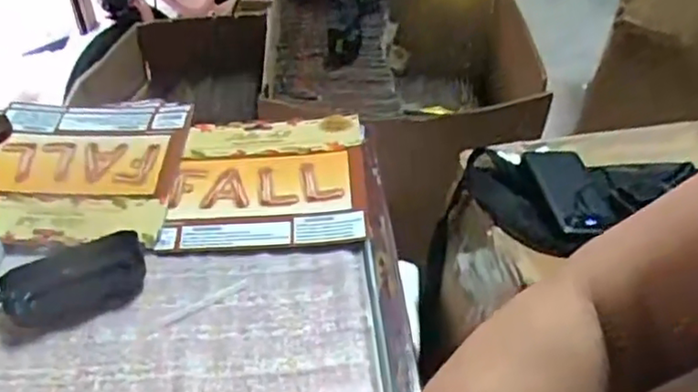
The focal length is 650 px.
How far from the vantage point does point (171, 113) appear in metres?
0.61

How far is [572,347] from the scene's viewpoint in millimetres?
347

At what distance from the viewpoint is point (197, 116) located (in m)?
1.55

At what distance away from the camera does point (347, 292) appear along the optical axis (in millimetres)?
488

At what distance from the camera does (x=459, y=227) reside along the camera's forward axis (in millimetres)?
836

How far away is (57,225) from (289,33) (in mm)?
862

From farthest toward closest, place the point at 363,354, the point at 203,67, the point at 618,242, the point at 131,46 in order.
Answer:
the point at 203,67 → the point at 131,46 → the point at 363,354 → the point at 618,242

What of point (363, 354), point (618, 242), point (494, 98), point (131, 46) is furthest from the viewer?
point (494, 98)

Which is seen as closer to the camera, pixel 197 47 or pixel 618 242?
pixel 618 242

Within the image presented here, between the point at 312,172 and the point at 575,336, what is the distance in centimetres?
28.2

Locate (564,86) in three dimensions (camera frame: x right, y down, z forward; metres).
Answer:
(0.657, -0.341, 2.106)

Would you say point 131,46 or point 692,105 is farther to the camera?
point 692,105

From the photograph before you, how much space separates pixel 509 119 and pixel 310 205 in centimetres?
52.0

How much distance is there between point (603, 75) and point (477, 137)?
27.62 inches

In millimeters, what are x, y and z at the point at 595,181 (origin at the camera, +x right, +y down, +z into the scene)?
(292, -18, 825)

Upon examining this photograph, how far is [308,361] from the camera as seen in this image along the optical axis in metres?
0.45

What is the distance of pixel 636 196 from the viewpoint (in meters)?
0.80

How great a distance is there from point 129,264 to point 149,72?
37.16 inches

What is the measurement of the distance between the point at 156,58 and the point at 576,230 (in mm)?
940

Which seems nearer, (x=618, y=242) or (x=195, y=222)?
(x=618, y=242)

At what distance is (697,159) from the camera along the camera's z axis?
2.873 feet

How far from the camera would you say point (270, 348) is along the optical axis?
0.46 metres

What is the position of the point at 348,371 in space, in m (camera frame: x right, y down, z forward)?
(-0.001, 0.118, 0.442)
